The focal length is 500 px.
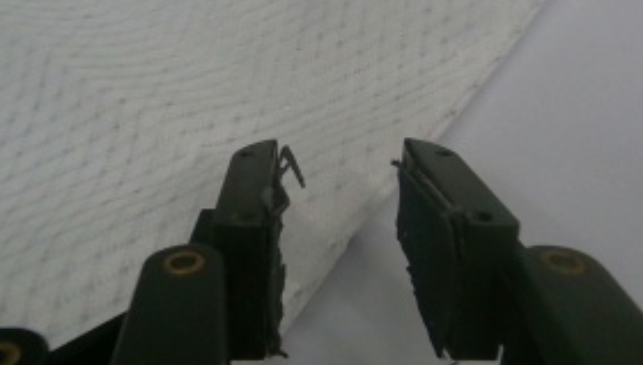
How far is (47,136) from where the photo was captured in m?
0.14

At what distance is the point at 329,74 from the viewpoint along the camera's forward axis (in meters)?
0.14

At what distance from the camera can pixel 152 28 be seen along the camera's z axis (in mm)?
154

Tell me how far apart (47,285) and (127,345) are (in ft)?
0.18

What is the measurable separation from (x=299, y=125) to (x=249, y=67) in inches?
1.07

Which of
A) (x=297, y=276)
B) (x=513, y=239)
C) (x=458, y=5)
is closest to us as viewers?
(x=513, y=239)

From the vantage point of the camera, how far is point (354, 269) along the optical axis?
114mm

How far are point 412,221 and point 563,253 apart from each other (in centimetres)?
2.5

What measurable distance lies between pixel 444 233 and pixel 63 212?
85 mm

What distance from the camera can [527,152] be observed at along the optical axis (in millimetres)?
140

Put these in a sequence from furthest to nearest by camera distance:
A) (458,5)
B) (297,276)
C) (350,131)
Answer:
(458,5) → (350,131) → (297,276)

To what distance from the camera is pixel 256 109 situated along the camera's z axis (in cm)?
13.5

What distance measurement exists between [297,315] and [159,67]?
81 millimetres

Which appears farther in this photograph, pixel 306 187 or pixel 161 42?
pixel 161 42

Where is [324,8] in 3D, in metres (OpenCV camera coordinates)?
(0.001, -0.055, 0.155)

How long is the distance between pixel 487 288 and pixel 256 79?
0.298 ft

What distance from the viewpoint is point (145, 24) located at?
155 mm

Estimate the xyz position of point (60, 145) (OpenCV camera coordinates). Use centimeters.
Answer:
(-7.3, -1.0, 13.6)

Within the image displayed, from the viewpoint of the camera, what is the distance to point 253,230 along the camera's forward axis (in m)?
0.07

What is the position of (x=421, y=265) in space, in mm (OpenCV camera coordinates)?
(17, 14, 87)

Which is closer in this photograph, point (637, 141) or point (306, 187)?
point (306, 187)

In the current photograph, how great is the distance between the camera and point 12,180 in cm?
12.6

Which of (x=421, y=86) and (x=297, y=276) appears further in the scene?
(x=421, y=86)
